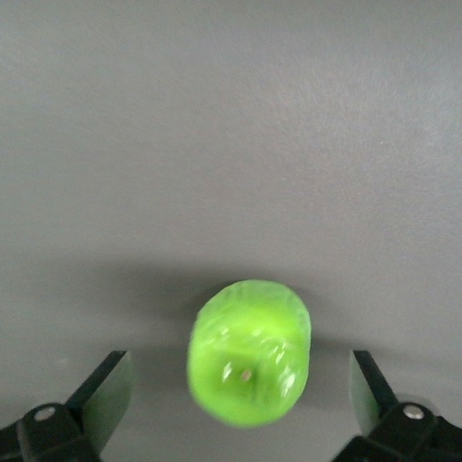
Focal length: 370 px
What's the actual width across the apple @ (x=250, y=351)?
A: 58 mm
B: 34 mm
A
